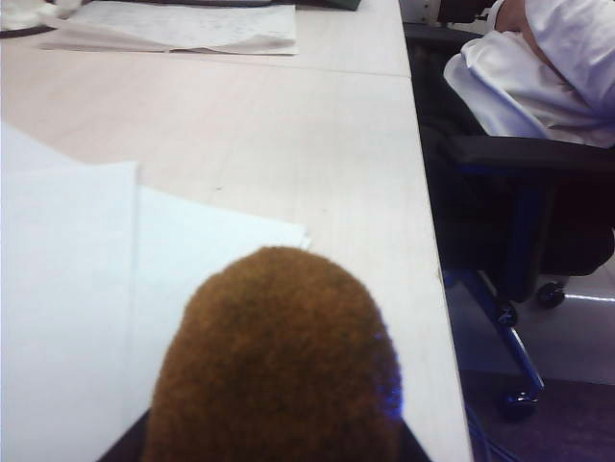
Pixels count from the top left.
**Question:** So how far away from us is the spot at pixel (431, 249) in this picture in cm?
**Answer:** 24.3 centimeters

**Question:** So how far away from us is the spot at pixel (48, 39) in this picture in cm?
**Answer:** 46.2 centimeters

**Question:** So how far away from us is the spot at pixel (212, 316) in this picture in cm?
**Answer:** 8.6 centimeters

